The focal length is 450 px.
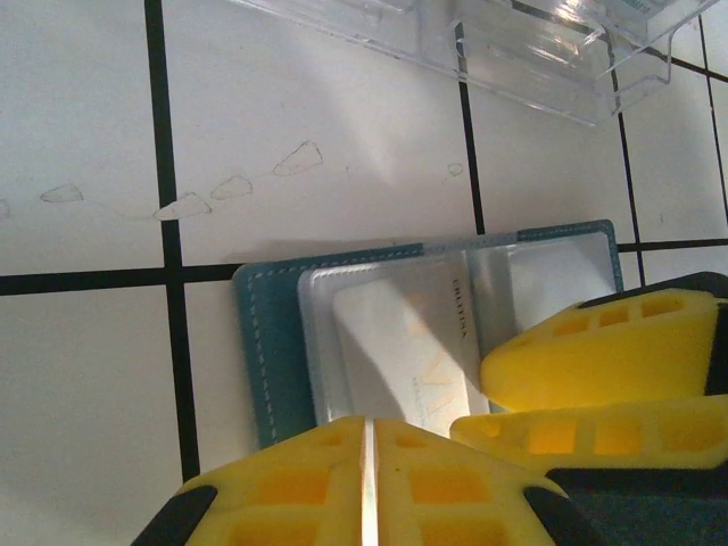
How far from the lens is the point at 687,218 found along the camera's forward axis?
0.761 feet

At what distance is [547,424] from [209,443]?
0.08 meters

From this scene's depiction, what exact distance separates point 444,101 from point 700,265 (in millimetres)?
180

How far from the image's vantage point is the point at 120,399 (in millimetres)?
96

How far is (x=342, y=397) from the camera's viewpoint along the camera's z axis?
4.47 inches

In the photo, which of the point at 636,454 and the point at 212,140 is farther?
the point at 212,140

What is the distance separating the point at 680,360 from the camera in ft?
0.37

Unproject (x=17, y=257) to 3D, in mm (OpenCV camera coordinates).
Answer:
(-69, -4, 89)

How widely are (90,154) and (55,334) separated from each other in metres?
0.04

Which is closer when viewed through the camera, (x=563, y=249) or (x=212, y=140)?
(x=212, y=140)

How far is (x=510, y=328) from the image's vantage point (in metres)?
0.15

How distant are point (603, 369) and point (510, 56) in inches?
4.73

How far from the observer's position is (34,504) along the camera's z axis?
0.285 ft

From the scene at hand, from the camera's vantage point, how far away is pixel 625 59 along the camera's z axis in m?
0.21

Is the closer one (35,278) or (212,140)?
(35,278)

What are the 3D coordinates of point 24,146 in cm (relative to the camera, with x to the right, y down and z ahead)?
(-6.9, -2.7, 9.1)

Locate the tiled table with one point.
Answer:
(80,113)

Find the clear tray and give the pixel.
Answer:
[535,44]

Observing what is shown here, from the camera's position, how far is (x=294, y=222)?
0.394 ft
